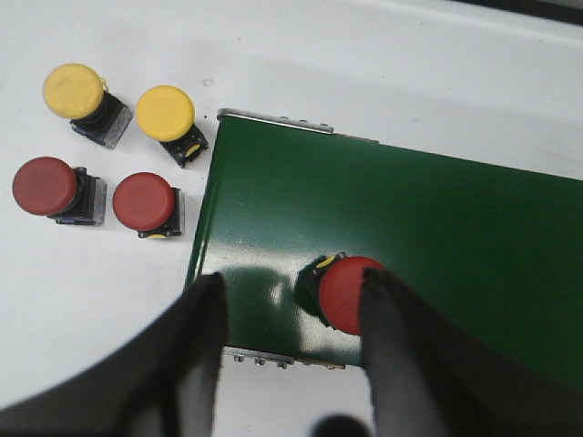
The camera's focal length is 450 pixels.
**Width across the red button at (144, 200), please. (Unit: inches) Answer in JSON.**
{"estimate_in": 1.5}

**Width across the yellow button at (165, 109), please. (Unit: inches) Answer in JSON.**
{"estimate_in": 1.5}

